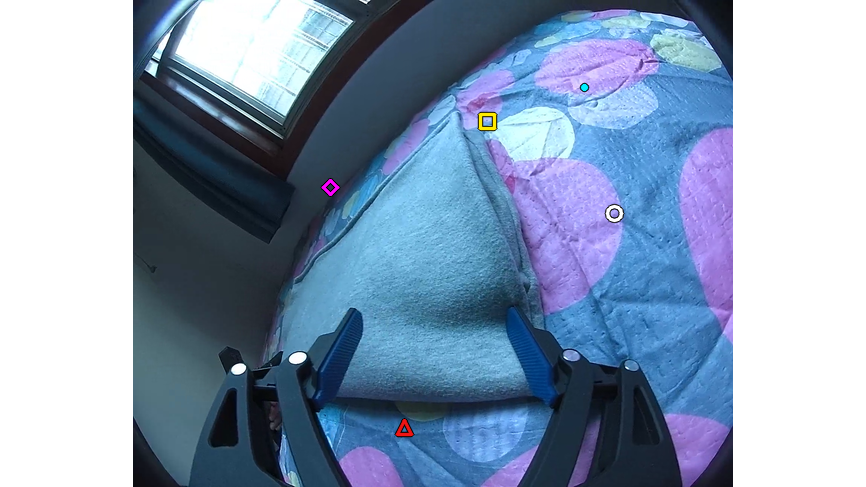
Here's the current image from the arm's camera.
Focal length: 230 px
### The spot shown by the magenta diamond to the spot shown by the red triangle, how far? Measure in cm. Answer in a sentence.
The spot shown by the magenta diamond and the spot shown by the red triangle are 84.3 cm apart.

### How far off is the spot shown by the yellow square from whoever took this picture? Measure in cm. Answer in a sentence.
The scene depth at the spot shown by the yellow square is 24.9 cm.

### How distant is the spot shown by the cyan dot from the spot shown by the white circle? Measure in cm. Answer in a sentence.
From the spot shown by the white circle to the spot shown by the cyan dot it is 15.5 cm.

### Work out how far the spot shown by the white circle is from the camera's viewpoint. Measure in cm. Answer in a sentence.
The scene depth at the spot shown by the white circle is 9.4 cm.

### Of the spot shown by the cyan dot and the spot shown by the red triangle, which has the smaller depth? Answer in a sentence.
Measured from the camera, the closer of the spot shown by the cyan dot and the spot shown by the red triangle is the spot shown by the red triangle.

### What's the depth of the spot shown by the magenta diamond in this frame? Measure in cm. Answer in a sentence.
In camera coordinates, the spot shown by the magenta diamond has a depth of 78.5 cm.

